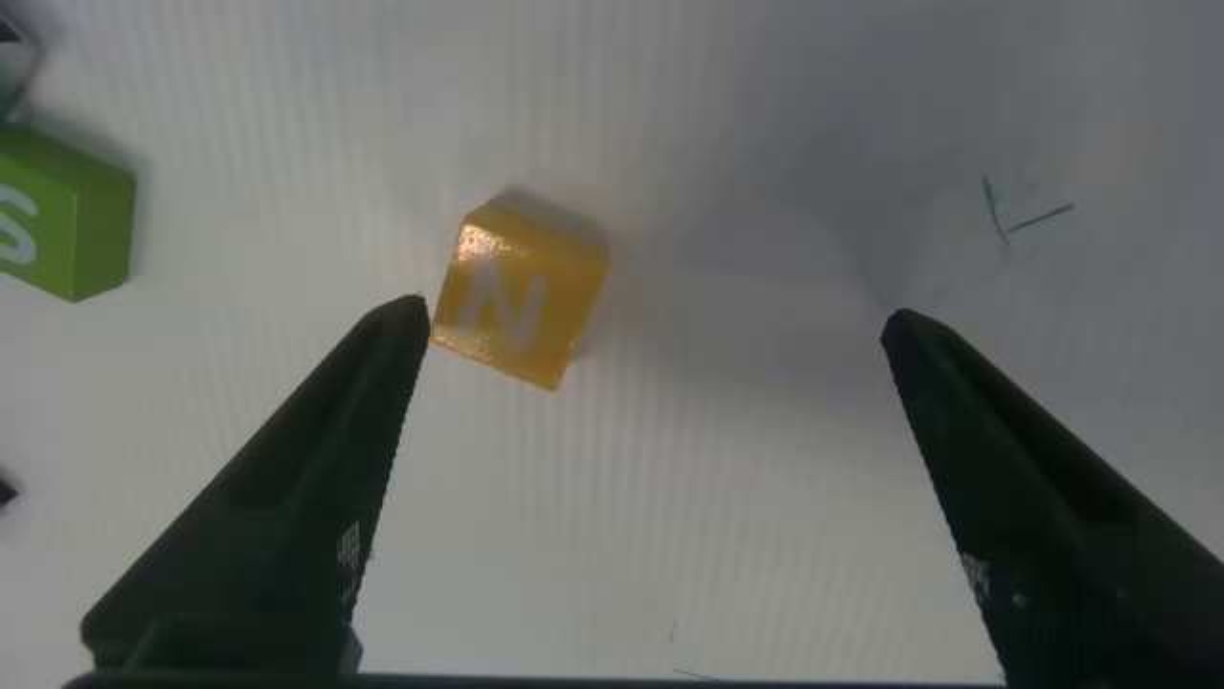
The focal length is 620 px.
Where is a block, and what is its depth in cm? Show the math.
Pixel: (524, 274)
Edge pixels: (487, 363), (544, 225)
Apparent span = √((544 − 487)² + (363 − 225)²) = 149 px
Physical span ≈ 3.1 cm
Depth = focal length × physical span / apparent span = 620 × 3.1 / 149 = 12.9 cm
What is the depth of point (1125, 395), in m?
0.133
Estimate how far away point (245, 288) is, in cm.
14.9
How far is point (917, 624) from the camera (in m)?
0.165
